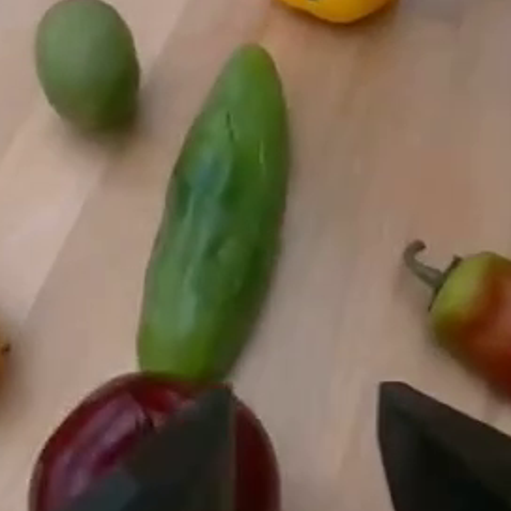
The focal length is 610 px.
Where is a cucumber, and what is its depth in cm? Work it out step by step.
Position in the image: (216, 243)
Opposite edges: (165, 198), (278, 228)
Apparent size = sqrt((278 - 165)^2 + (228 - 198)^2) = 117 px
True size: about 4.5 cm
Distance = focal length * true size / apparent size = 610 * 4.5 / 117 = 23.5 cm
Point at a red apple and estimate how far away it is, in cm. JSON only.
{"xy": [134, 402], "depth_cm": 16.0}
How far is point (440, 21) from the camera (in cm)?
31.5
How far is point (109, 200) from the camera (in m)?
0.274
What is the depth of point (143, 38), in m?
0.311
